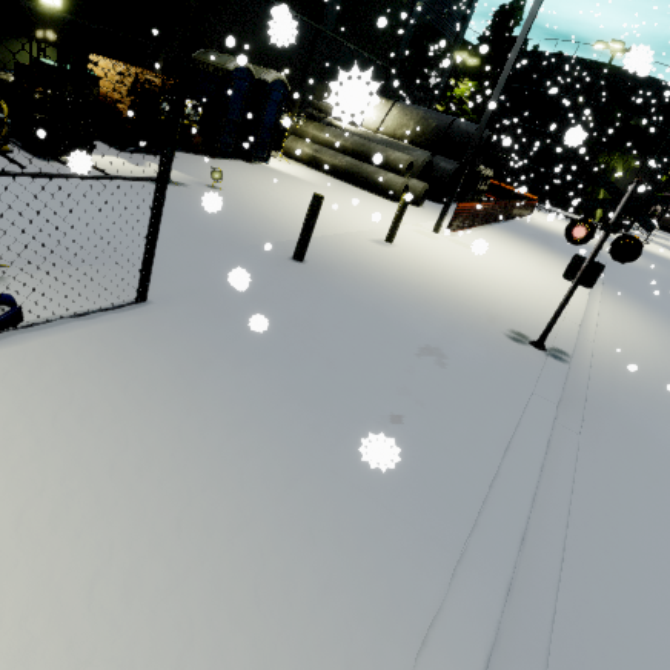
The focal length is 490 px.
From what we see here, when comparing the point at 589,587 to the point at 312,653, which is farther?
the point at 589,587

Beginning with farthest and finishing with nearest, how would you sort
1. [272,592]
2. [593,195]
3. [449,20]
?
[593,195] → [449,20] → [272,592]

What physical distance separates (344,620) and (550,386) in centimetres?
536

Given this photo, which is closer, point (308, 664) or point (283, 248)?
point (308, 664)

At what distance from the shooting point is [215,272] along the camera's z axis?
22.5ft

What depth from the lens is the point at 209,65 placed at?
1488 centimetres

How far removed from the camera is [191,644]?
2.41 m

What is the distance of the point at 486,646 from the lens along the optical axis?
3.04 m

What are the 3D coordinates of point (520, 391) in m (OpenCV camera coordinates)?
(2.41, 0.75, 6.81)

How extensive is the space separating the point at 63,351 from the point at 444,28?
33763 mm

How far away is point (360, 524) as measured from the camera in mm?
3581

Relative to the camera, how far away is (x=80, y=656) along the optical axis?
217 centimetres

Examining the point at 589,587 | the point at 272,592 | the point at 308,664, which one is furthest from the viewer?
the point at 589,587

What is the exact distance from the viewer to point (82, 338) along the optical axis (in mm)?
4348

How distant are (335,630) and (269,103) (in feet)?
56.4

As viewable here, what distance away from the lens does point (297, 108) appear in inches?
846

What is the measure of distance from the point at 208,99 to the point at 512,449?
1439cm

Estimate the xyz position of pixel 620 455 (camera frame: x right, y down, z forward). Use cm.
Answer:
(364, 156, 676)

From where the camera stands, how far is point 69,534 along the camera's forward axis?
2671 millimetres

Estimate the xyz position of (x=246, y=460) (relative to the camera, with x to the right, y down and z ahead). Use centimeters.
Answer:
(-70, 97, 373)

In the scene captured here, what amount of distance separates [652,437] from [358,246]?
6291 millimetres

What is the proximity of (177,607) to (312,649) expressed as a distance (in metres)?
0.76

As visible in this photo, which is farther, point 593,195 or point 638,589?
point 593,195
